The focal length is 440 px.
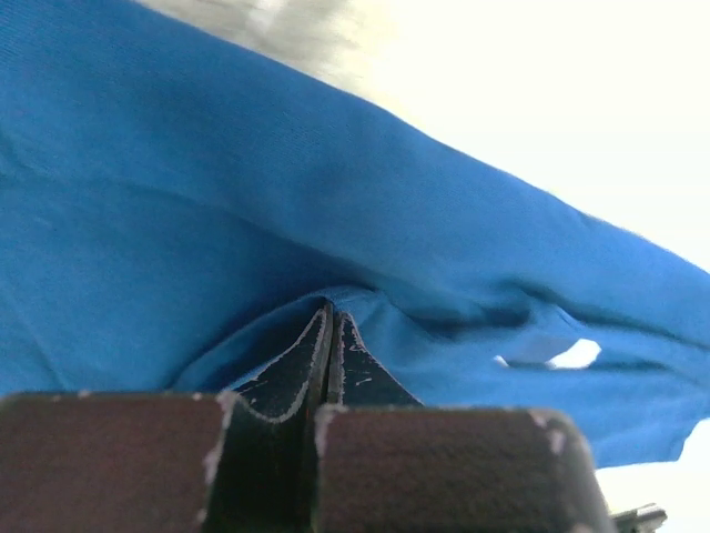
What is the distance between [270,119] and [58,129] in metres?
0.054

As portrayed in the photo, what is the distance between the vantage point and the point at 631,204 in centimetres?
22.5

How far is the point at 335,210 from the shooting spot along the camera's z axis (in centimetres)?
14.4

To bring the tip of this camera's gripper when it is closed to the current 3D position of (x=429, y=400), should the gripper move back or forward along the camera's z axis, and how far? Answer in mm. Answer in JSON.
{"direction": "forward", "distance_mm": 83}

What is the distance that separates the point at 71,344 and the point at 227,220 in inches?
2.58

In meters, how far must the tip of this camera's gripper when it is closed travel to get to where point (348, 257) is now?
0.024

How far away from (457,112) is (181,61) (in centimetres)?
9.6

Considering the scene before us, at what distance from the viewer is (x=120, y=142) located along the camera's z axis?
4.56 inches

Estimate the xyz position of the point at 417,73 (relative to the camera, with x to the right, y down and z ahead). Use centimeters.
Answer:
(2.2, -6.6, 14.6)

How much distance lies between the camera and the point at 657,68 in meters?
0.183

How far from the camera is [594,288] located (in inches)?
8.99

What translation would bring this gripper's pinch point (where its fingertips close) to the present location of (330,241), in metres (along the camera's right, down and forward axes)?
(-0.002, -0.027, 0.001)

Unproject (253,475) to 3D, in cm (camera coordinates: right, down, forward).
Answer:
(-1.1, 2.2, 4.7)

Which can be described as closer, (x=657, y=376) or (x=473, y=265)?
(x=473, y=265)

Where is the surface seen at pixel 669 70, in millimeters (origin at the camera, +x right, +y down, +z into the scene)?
(137, -86, 186)

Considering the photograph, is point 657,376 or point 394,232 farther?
point 657,376

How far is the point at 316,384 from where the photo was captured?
0.286 feet

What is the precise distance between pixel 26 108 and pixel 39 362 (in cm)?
8.1

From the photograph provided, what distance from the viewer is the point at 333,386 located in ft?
0.278

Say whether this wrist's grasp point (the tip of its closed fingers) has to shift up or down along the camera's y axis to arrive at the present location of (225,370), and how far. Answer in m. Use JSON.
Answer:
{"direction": "down", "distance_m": 0.021}

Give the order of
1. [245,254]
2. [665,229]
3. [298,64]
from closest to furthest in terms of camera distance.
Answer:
[298,64]
[245,254]
[665,229]

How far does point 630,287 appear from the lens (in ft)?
0.801

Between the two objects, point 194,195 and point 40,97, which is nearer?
point 40,97

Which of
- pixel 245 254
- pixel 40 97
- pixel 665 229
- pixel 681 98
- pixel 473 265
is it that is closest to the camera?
pixel 40 97

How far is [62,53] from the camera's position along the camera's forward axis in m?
0.101

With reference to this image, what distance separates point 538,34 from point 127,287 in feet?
0.550

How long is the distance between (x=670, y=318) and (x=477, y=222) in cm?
21.0
